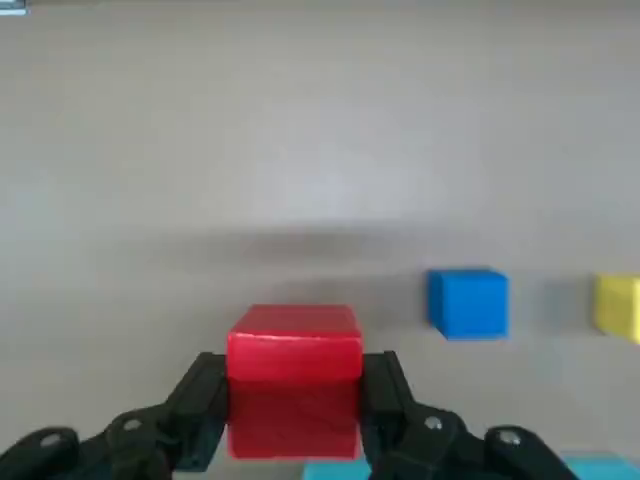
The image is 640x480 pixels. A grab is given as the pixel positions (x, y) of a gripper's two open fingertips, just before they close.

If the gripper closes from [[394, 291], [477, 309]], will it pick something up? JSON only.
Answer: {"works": false, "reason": "finger_hits_object"}

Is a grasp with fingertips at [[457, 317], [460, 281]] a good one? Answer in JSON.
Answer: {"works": false, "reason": "too_narrow"}

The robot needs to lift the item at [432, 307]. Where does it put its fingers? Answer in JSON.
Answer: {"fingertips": [[454, 344], [464, 252]]}

